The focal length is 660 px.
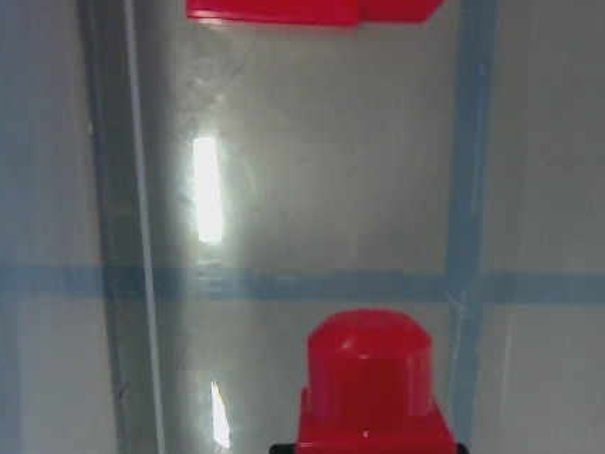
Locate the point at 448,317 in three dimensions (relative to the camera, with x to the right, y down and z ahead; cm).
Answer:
(4.3, 2.7, 19.4)

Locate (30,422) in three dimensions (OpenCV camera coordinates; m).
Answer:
(-0.066, 0.047, 0.159)

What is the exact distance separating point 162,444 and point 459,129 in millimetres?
131

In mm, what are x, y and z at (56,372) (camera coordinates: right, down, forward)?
(-64, 38, 171)

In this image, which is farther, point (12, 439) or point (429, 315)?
point (429, 315)

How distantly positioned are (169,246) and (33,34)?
66mm

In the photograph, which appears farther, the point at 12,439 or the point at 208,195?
the point at 208,195

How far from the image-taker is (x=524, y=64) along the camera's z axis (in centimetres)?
17.8

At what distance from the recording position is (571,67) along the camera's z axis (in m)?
0.178

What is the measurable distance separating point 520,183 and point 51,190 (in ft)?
0.412

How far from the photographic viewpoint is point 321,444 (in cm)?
12.7

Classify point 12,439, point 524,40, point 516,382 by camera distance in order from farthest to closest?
point 516,382 > point 524,40 > point 12,439

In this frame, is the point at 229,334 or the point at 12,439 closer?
the point at 12,439

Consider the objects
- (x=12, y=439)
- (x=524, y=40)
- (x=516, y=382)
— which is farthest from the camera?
(x=516, y=382)

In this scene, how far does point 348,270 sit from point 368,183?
2.6 centimetres

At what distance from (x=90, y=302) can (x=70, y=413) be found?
31 millimetres

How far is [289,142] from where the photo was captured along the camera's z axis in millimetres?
184

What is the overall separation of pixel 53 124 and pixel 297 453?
0.332ft

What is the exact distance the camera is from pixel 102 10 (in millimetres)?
178

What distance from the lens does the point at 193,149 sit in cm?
18.5

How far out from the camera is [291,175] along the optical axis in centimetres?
18.6

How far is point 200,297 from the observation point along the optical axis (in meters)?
0.194

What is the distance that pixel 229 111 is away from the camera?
0.599 ft
